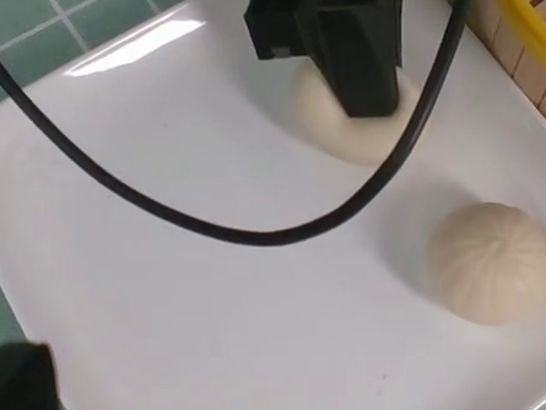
depth of pixel column 471, row 144
Tell me briefly.
That's 520 millimeters.
depth of pixel column 216, row 298
Tell me briefly.
That's 496 millimeters.
depth of pixel column 28, row 221
Tell me briefly.
That's 509 millimeters.
